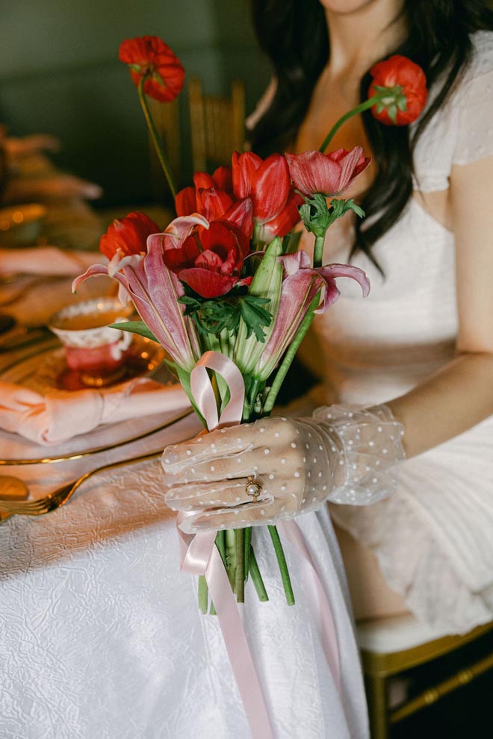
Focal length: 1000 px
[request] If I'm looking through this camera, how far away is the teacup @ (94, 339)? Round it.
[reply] Looks like 95 centimeters.
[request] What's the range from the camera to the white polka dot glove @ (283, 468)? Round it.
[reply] Looks like 75 centimeters.
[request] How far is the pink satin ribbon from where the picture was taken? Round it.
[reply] The pink satin ribbon sits about 74 centimeters away.
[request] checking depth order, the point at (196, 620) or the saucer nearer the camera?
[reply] That's the point at (196, 620).
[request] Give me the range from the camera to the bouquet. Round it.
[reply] About 67 centimeters.
